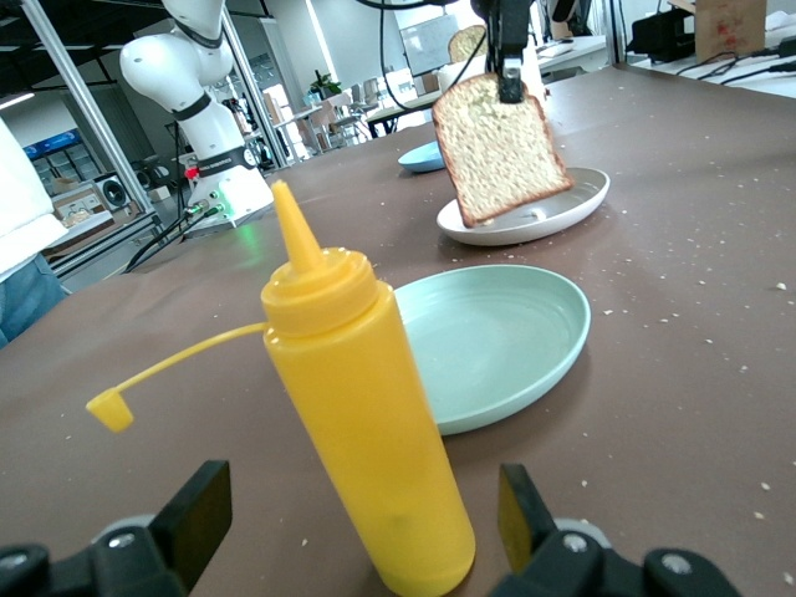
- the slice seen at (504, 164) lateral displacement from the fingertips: 4.9 in right.
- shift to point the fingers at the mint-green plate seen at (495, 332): 3.3 in right, 0.5 in up.
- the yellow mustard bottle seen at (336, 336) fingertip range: 2.0 in.
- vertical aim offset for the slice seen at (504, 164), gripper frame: 6.4 in up.
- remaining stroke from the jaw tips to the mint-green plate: 8.0 in.
